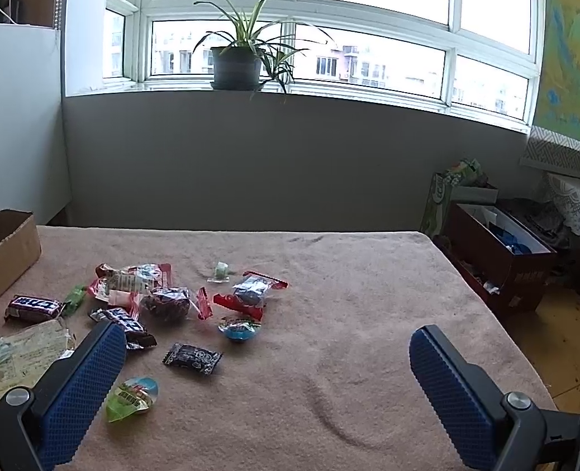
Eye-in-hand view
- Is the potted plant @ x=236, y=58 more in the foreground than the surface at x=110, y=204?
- Yes.
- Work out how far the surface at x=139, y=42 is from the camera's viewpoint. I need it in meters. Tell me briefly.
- From where the picture was taken, the surface at x=139, y=42 is about 1.326 meters away.
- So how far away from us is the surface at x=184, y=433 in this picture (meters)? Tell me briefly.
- Measured from the camera, the surface at x=184, y=433 is 0.223 meters away.
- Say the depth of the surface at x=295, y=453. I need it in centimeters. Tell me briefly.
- The surface at x=295, y=453 has a depth from the camera of 21.9 centimeters.
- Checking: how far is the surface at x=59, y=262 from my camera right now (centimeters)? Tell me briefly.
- The z-distance from the camera to the surface at x=59, y=262 is 39.8 centimeters.
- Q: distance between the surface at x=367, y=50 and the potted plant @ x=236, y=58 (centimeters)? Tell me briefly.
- distance from the surface at x=367, y=50 to the potted plant @ x=236, y=58 is roughly 102.9 centimeters
